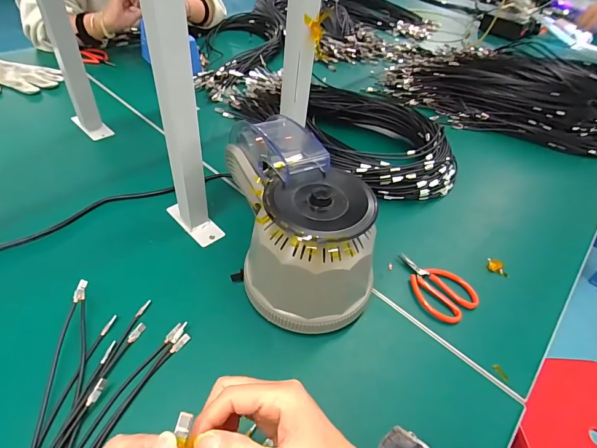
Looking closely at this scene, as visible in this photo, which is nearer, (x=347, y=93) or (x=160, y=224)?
(x=160, y=224)

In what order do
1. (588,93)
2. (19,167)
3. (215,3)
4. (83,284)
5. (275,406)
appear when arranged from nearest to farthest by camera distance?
(275,406), (83,284), (19,167), (588,93), (215,3)

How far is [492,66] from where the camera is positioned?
837 mm

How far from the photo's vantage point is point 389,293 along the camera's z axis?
1.570 ft

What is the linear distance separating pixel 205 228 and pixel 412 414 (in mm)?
352

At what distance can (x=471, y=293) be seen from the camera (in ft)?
1.554

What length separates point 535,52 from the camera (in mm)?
998

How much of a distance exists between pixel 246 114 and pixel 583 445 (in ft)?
2.986

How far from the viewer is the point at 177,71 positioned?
13.99 inches

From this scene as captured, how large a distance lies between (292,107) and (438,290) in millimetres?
329

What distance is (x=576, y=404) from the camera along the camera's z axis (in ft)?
2.191

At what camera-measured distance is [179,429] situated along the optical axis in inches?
8.04

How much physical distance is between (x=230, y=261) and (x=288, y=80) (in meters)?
0.266

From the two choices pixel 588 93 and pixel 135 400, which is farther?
pixel 588 93

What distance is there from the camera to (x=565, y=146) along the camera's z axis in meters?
0.804

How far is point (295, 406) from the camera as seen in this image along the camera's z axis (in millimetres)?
222

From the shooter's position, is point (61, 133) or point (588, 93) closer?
point (61, 133)

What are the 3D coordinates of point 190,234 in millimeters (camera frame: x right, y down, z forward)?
(-155, 15, 507)

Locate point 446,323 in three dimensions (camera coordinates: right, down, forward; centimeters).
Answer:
(18.5, 12.5, 44.3)

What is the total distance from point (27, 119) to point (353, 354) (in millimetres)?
749

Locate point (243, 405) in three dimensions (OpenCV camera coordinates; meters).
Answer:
(-0.035, 0.115, 0.224)

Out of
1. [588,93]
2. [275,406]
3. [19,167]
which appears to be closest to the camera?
[275,406]

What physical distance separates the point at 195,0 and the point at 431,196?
34.70 inches
